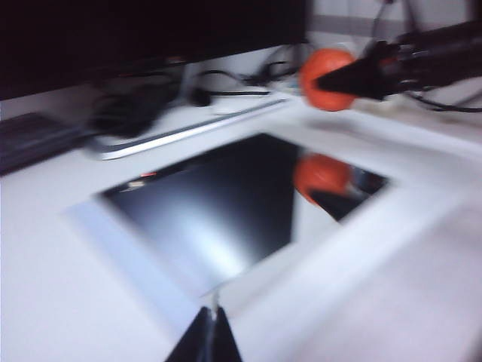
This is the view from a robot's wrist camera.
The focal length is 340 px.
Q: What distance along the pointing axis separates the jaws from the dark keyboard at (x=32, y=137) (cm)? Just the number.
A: 30.4
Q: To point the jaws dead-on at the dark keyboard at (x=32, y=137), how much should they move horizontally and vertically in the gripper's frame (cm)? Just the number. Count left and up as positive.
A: (24.1, -6.8)
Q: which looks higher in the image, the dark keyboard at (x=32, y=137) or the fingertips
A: the dark keyboard at (x=32, y=137)
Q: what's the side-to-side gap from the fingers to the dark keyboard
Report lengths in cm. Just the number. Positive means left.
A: 24.1
